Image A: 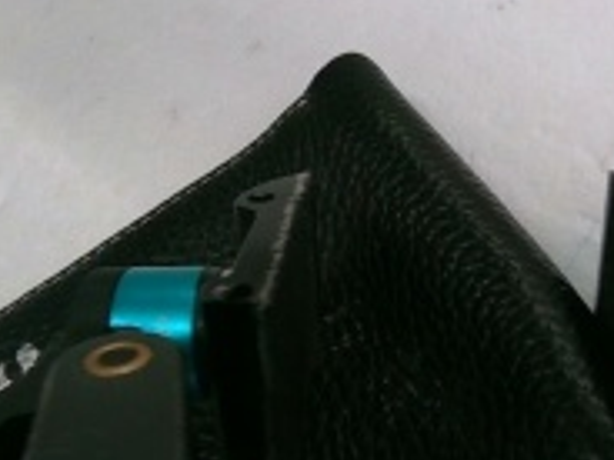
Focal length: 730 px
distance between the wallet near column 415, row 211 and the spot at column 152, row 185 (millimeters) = 63
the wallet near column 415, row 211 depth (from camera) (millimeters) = 99
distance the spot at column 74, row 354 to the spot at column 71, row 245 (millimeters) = 80
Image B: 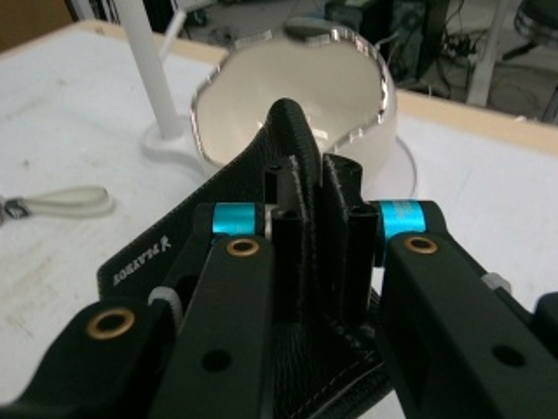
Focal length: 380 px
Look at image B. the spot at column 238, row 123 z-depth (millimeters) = 267
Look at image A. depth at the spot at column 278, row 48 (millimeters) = 152
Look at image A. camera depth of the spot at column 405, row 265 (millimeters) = 97
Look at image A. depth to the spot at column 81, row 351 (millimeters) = 66
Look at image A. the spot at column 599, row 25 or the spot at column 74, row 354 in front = spot at column 74, row 354
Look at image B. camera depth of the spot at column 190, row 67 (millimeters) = 491
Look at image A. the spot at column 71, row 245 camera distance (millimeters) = 142
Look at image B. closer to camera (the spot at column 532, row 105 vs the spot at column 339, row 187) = spot at column 339, row 187
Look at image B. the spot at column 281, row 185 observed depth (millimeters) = 100
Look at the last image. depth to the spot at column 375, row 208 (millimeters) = 91
